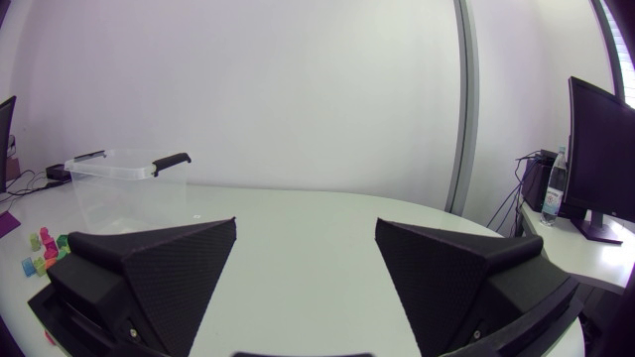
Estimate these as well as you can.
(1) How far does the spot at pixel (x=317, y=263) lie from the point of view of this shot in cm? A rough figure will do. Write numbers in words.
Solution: Thirty-nine centimetres.
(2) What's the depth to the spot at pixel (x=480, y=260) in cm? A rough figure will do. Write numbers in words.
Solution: Four centimetres.
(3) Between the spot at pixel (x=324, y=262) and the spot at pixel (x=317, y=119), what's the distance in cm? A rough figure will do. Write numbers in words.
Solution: Fifty-two centimetres.
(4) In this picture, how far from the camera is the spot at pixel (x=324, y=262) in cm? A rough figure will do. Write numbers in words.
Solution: Forty centimetres.
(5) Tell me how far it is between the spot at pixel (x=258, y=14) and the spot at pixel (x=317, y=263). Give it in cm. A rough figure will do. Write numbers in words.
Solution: Eighty-two centimetres.
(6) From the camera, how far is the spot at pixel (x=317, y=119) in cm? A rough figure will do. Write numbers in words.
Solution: Seventy-eight centimetres.
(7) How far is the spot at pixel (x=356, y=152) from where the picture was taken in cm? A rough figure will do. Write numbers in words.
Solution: Eighty-one centimetres.
